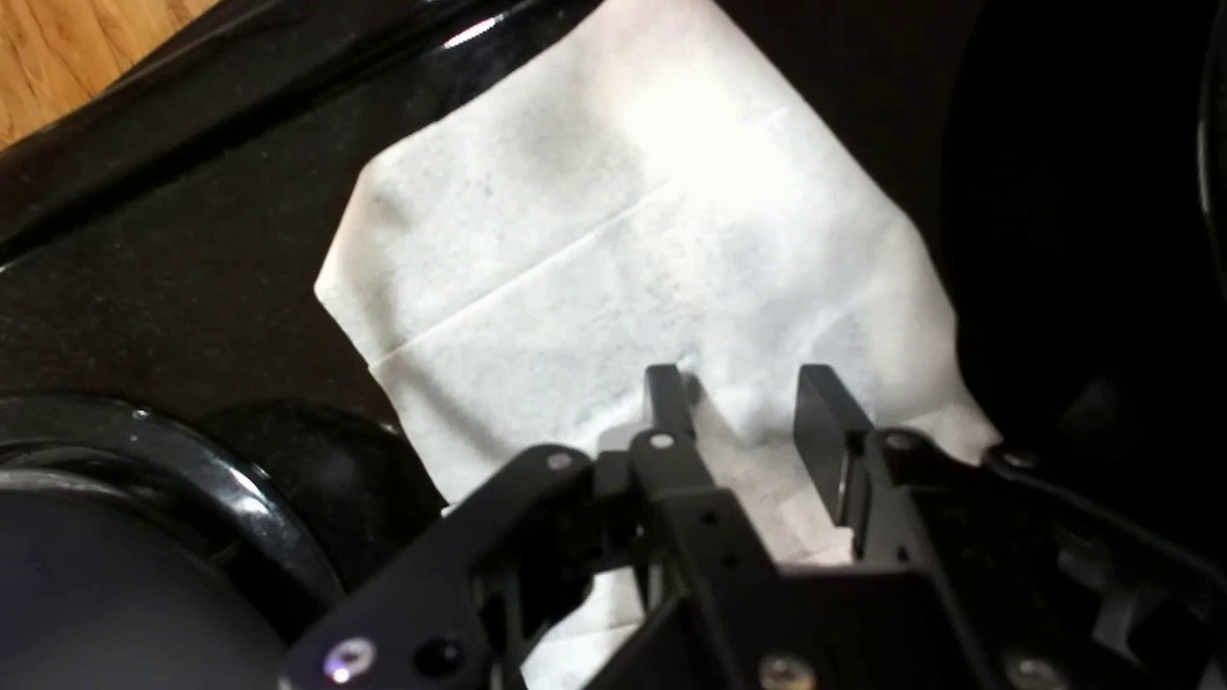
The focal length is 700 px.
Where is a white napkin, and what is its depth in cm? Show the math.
Location: (633, 218)
Edge pixels: (431, 474), (867, 177)
Size in the image = √((867 - 431)² + (474 - 177)²) = 528 px
Physical size ≈ 13.5 cm
Distance from the camera = focal length × physical size / size in the image = 700 × 13.5 / 528 = 17.9 cm
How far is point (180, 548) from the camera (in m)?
0.181
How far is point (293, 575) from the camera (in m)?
0.195
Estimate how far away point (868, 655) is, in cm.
7.7
